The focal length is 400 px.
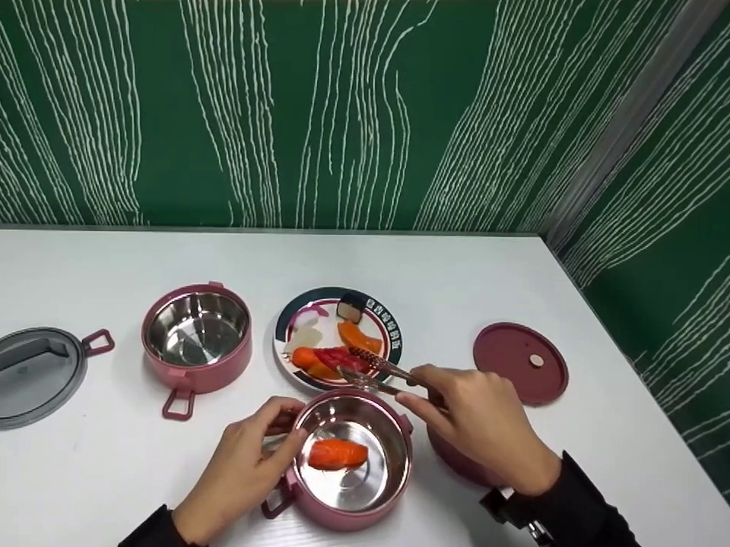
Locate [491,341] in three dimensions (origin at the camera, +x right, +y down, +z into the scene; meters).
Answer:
(0.207, 0.112, 0.683)

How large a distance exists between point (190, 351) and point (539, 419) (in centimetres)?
51.4

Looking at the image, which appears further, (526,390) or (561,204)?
(561,204)

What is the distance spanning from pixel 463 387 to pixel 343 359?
0.146 meters

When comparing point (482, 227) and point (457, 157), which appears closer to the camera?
point (457, 157)

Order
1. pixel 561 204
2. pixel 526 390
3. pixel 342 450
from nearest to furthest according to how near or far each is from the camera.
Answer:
1. pixel 342 450
2. pixel 526 390
3. pixel 561 204

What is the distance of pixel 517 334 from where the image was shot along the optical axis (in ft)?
2.293

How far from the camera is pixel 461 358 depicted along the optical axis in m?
0.654

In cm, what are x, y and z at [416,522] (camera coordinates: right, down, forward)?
(5.9, 28.9, 47.1)

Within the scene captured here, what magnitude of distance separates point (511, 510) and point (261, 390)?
0.335 meters

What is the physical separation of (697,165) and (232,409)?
0.801 m

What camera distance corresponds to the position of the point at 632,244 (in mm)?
782

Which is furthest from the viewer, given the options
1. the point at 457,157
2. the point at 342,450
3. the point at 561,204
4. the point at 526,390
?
the point at 561,204

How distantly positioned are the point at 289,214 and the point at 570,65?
0.544 meters

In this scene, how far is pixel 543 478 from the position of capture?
0.381 m

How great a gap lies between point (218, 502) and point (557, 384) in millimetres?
515

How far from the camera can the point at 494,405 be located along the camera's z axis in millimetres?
407

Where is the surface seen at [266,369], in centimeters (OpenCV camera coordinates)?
(-14.6, 14.1, 57.9)

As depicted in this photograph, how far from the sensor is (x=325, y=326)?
2.086 ft

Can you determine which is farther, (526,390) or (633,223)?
(633,223)

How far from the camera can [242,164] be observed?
704mm

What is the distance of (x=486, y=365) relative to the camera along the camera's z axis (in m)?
0.656

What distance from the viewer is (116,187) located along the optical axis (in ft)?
2.273
